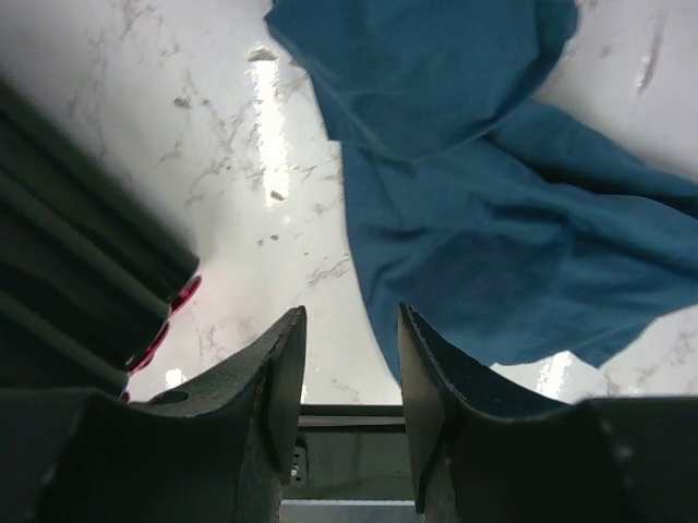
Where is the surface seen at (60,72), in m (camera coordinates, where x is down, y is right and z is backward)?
(-0.120, -0.185, -0.265)

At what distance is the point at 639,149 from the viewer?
0.292m

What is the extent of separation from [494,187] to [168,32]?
0.716ft

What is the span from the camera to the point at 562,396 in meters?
0.415

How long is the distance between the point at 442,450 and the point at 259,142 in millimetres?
257

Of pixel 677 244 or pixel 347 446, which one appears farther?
pixel 347 446

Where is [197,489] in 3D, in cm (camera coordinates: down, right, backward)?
(3.0, -2.1, -5.6)

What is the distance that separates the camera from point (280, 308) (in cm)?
35.9

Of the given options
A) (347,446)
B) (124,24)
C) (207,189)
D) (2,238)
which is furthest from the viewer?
(347,446)

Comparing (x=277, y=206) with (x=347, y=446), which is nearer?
(x=277, y=206)

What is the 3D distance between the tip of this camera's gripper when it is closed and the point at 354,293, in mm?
202

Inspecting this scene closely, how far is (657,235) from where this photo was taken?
0.252 meters

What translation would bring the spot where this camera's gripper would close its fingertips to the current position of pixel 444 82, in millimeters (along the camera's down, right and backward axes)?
(-100, 42, -41)

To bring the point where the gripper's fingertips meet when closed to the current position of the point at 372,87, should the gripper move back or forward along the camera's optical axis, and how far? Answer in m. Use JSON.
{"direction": "forward", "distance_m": 0.053}

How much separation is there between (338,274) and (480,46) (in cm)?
20.2

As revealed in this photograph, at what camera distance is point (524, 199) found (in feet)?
0.921

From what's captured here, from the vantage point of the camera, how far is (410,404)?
0.113m

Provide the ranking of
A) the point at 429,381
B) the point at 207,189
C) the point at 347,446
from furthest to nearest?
the point at 347,446, the point at 207,189, the point at 429,381

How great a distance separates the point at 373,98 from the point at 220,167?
0.136 m

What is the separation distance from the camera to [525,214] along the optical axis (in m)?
0.284

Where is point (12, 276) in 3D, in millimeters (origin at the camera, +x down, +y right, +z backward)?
(6, -163, -201)

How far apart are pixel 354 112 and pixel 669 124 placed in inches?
8.69

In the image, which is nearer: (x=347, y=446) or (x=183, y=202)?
(x=183, y=202)

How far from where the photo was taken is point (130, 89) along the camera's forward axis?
27.1cm

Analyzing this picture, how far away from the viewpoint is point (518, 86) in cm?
19.6

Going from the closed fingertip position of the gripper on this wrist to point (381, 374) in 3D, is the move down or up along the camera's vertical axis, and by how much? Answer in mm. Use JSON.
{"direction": "down", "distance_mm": 85}

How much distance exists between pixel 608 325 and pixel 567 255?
54 millimetres
